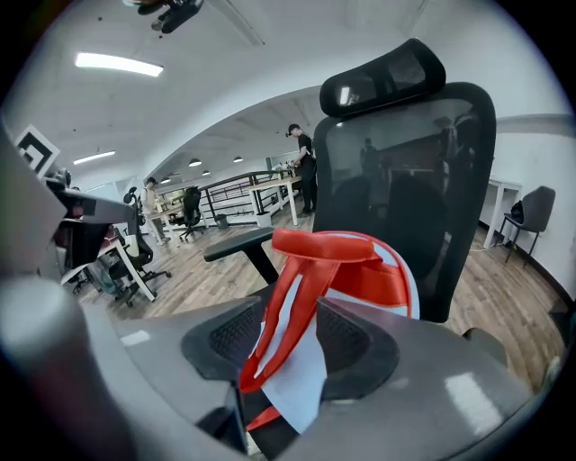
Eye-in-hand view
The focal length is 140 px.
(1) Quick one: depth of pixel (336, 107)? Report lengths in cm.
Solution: 32cm from the camera.
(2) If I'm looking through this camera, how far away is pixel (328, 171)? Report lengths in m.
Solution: 0.42m or so.
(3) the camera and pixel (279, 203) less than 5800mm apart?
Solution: Yep
